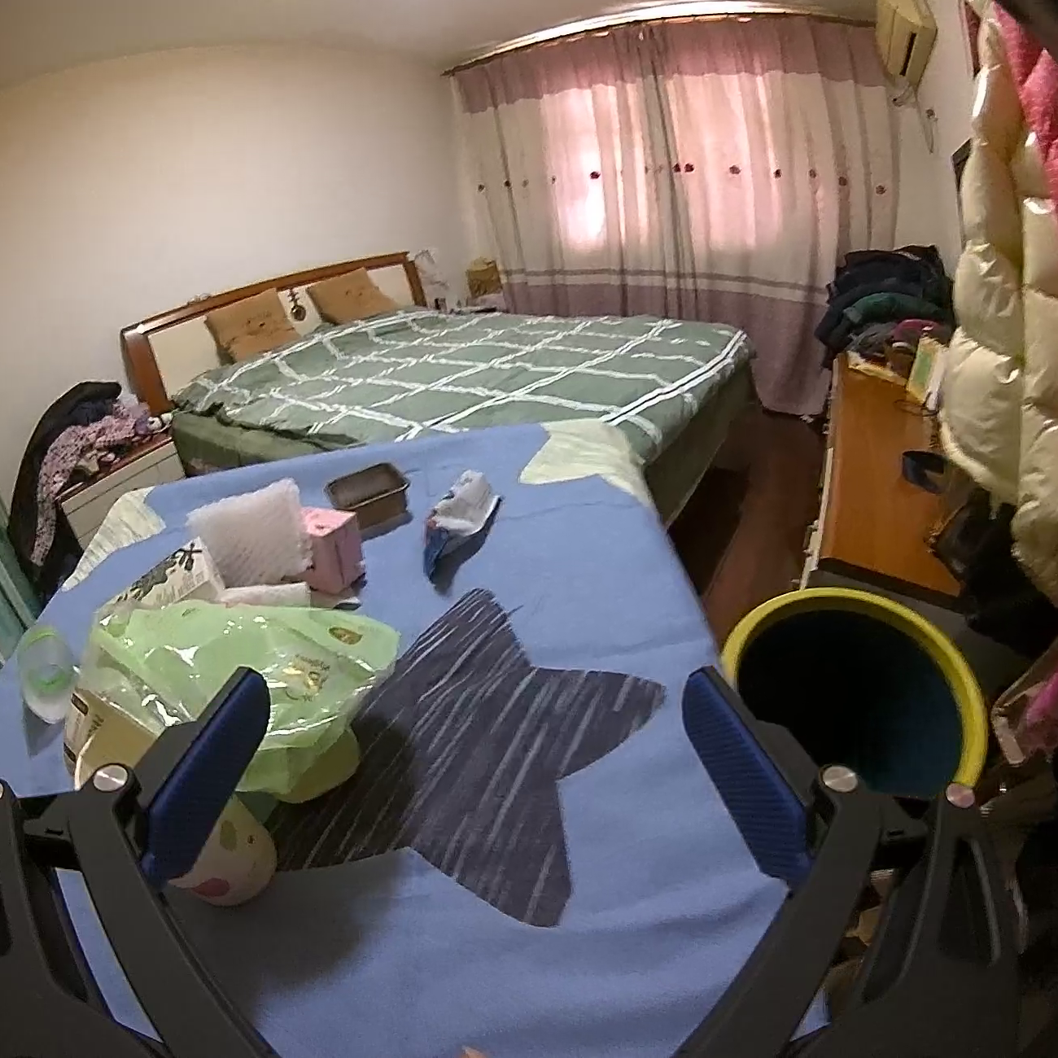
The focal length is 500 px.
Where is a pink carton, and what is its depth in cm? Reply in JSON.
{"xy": [333, 531], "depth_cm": 34.8}
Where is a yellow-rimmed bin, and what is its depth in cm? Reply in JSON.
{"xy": [871, 684], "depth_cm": 33.7}
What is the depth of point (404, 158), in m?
2.757
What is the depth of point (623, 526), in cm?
39.5
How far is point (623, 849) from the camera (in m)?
0.183
